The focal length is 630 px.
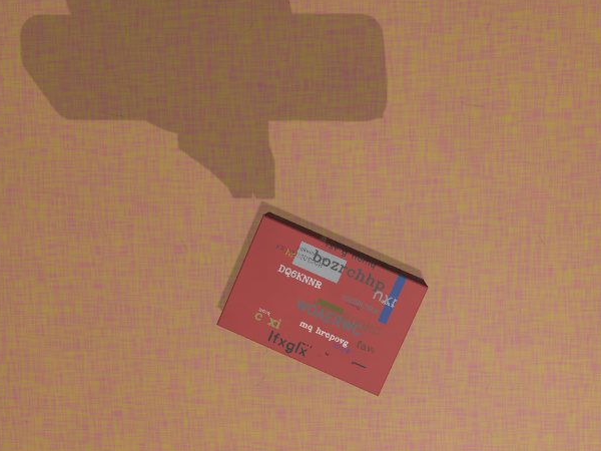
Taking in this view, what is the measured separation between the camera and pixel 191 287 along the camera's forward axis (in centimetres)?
42.4

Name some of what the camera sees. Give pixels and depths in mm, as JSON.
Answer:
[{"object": "box", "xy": [323, 303], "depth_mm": 388}]

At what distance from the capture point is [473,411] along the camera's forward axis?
1.366 ft

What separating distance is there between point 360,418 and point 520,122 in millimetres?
222

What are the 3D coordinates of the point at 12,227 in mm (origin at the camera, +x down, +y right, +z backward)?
(1, -196, -431)

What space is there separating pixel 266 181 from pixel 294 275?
67 mm

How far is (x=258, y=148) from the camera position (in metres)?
0.412

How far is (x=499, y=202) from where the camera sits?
0.402m

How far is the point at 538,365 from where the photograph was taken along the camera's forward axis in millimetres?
410

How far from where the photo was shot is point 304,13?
0.401 meters

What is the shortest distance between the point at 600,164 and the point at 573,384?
0.474 ft

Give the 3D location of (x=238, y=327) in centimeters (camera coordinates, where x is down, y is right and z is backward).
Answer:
(6.4, -3.9, -39.4)

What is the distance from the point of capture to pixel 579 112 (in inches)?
15.45

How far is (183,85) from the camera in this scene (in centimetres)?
41.2

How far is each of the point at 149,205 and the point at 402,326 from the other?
0.602ft
